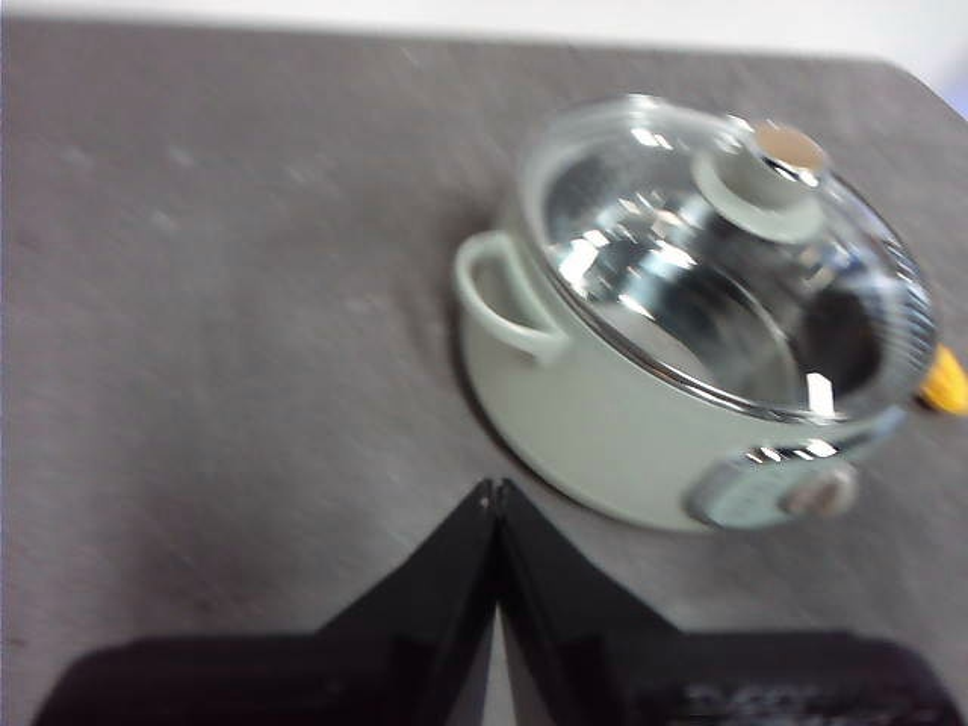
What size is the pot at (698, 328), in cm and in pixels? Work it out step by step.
Real size ≈ 21.7 cm
Edges: (504, 206), (886, 434)
Size in pixels = √((886 − 504)² + (434 − 206)²) = 445 px
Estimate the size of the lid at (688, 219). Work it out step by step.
Real size ≈ 23.3 cm
Edges: (578, 109), (880, 411)
Size in pixels = √((880 − 578)² + (411 − 109)²) = 427 px
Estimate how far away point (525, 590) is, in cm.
8.9
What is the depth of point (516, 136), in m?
0.635
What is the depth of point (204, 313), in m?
0.428
